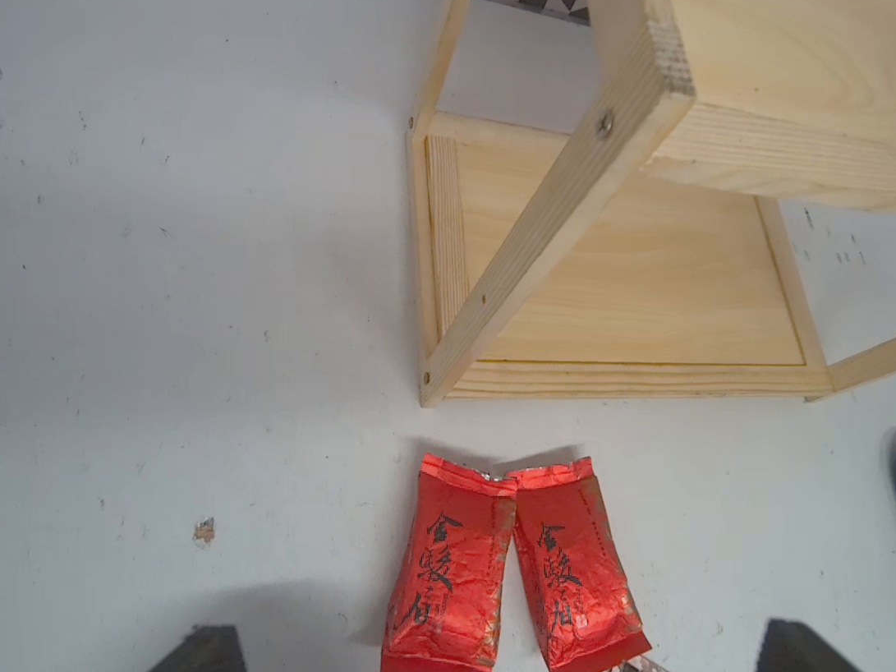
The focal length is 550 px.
[request] Does the red pkt at <577, 590> fit in 3 inches of space side to side? (yes/no)
[reply] yes
[request] the depth at the red pkt at <577, 590>? Report lengths in inches. No need to be exact. Number only.
[reply] 11
